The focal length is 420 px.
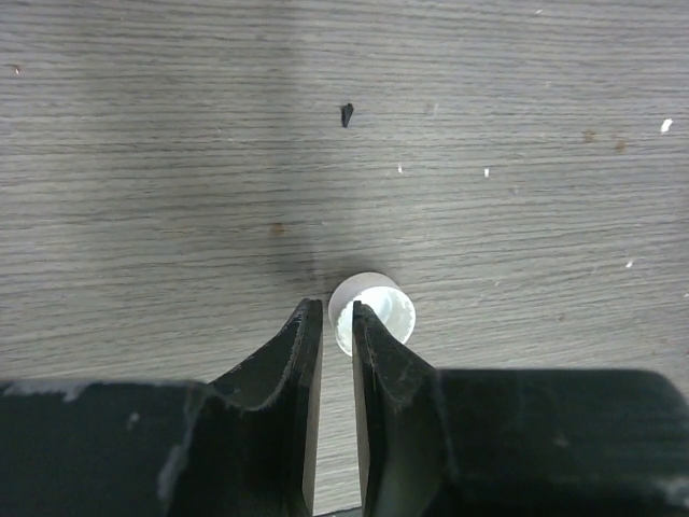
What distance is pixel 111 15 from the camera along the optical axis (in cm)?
11.0

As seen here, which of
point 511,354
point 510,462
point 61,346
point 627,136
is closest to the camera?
point 510,462

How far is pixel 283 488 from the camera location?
0.068 metres

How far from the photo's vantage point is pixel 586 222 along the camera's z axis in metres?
0.178

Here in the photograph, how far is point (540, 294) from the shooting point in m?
0.189

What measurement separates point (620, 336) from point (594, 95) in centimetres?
12.6

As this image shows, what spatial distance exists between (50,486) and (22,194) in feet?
0.405

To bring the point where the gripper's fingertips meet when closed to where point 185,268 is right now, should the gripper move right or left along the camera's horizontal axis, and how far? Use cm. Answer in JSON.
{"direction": "left", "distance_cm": 5.1}

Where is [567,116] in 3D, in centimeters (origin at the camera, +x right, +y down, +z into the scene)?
(8.3, -5.4, 15.6)

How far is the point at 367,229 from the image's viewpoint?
0.154 m

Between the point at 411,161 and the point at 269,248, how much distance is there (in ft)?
0.191

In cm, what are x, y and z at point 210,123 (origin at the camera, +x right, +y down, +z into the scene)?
(-4.1, -4.1, 12.7)

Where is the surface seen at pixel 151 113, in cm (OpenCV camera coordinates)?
(-5.6, -4.3, 12.2)

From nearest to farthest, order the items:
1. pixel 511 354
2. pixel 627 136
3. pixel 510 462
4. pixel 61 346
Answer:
pixel 510 462, pixel 61 346, pixel 627 136, pixel 511 354

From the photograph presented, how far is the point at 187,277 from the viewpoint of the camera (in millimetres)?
145

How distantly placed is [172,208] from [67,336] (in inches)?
2.31

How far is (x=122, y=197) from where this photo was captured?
0.129 m

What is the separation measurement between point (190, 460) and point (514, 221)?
161mm

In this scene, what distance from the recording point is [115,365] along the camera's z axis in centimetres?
15.1

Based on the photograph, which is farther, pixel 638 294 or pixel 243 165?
pixel 638 294

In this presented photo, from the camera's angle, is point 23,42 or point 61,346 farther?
point 61,346

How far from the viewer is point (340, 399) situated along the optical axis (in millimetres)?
184

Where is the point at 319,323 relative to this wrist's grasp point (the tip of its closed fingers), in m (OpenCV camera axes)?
(-0.004, 0.000, -0.026)

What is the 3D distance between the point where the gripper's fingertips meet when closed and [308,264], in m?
0.020

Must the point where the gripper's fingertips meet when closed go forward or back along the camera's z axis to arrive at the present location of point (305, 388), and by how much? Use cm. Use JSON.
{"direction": "back", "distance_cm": 6.3}

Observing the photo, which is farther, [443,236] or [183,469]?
[443,236]

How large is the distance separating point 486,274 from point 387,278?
0.047 meters
